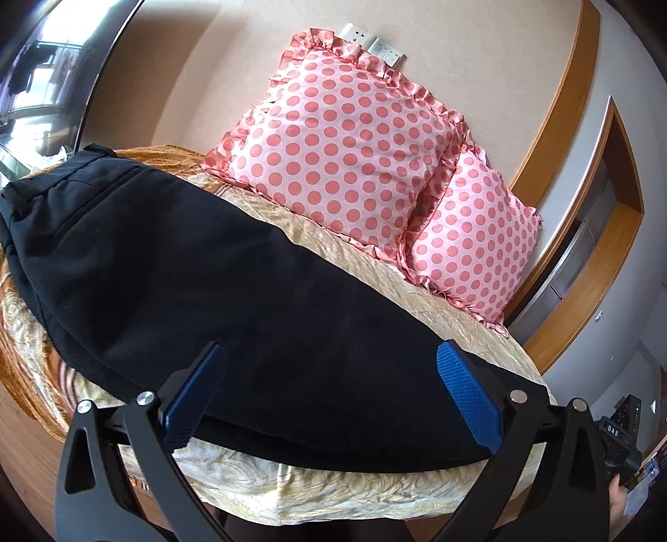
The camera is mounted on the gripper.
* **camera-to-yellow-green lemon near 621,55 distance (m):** can't see any yellow-green lemon
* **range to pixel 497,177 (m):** 0.56
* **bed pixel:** 333,479
